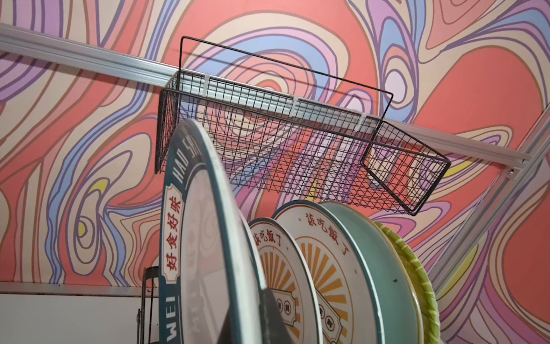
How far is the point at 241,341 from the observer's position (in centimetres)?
6.1

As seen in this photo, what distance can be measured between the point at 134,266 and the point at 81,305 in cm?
11.2

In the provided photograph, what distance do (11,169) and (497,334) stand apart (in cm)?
108.7

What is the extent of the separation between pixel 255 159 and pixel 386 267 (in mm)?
312

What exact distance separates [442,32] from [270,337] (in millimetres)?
578

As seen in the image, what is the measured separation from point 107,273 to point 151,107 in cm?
37.5

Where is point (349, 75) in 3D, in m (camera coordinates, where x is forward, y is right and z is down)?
(0.460, 0.138, -0.172)

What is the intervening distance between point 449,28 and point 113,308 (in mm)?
831

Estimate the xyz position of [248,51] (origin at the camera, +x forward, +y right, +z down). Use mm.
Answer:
(397, -47, -193)

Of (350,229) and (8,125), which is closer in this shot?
(350,229)

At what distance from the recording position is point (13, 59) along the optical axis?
309 millimetres

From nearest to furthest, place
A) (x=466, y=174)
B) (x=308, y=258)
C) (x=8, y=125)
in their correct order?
(x=308, y=258) < (x=8, y=125) < (x=466, y=174)

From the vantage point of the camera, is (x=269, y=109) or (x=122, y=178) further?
(x=122, y=178)

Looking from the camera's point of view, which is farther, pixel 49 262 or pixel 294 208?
pixel 49 262

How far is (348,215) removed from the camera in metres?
0.263

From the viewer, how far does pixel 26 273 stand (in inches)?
17.61

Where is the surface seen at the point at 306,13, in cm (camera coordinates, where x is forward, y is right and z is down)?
(39.7, 5.0, -24.9)

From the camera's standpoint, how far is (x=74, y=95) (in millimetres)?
350

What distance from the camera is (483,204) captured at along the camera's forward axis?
2.182 ft

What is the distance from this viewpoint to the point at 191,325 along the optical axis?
0.540ft

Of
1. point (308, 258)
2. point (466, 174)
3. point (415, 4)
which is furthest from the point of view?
point (466, 174)

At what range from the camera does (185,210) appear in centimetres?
17.3

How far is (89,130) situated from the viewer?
378 millimetres
